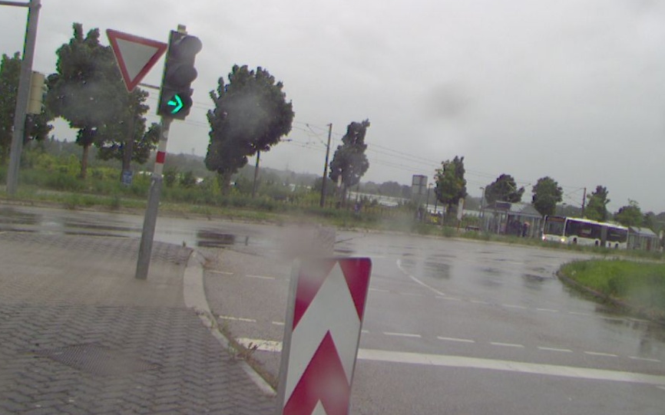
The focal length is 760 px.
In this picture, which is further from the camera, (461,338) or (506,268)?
(506,268)

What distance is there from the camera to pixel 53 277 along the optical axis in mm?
9531

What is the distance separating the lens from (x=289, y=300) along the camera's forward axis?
10812 millimetres

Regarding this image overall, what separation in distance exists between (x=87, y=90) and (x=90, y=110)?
1.22 meters

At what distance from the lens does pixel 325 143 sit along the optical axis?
62919 millimetres

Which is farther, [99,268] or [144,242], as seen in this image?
[144,242]

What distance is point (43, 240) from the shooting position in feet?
41.6

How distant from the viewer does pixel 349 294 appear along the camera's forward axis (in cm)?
1231

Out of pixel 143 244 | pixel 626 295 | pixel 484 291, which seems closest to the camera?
pixel 143 244

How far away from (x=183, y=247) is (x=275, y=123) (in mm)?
36518

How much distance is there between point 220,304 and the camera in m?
9.68

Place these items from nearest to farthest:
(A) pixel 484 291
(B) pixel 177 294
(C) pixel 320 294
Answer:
1. (B) pixel 177 294
2. (C) pixel 320 294
3. (A) pixel 484 291

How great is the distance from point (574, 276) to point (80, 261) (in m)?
14.9

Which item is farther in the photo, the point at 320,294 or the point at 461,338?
the point at 320,294

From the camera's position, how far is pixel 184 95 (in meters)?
10.2

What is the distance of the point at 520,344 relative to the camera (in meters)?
9.83

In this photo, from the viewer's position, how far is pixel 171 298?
9.36m

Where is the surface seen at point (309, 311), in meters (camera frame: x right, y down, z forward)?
(-0.29, 1.34, 10.24)

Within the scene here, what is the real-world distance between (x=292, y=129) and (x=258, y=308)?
43.1 m

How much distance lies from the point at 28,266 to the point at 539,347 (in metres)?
6.74

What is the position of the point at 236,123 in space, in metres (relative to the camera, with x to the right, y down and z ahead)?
(-6.34, -5.42, 50.55)

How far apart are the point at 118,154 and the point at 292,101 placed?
742 inches

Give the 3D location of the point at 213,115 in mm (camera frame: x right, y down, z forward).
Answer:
(-8141, -6135, 52427)
